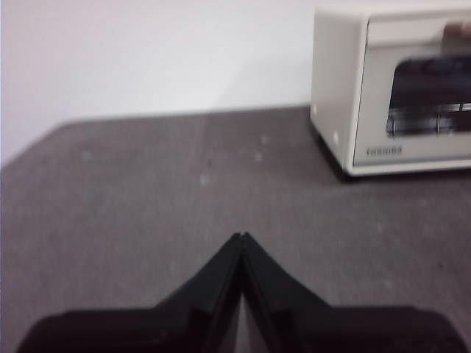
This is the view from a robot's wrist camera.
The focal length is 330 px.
- What's the approach-axis offset to the oven @ (397, 87) from the fingertips? I need it in centimetres. Roughly is fine. Number only.
= 26
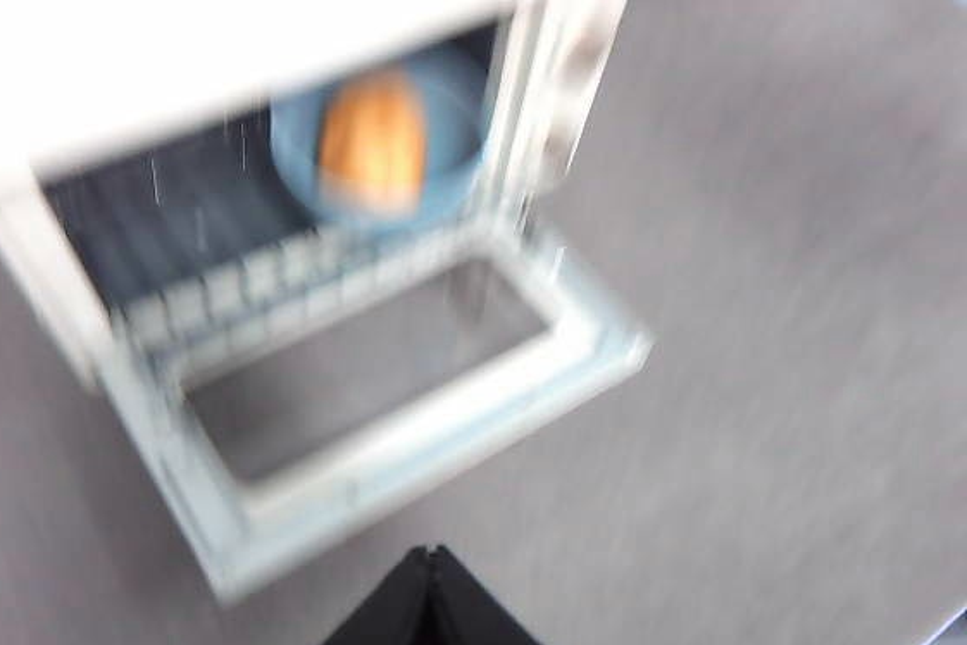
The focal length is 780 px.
- What's the approach-axis offset to the oven @ (211, 102) from the fingertips? I need it in centimetres. Roughly is fine. Number only.
= 25
